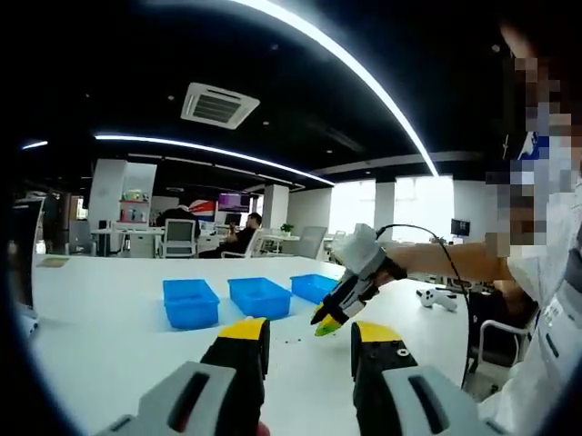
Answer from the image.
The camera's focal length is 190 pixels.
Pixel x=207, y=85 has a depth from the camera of 56.3 in.
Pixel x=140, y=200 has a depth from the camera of 102.7 in.
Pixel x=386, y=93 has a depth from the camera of 60.2 in.
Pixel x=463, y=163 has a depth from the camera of 106.5 in.
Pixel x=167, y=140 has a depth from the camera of 103.1 in.
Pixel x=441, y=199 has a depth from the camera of 131.4 in.
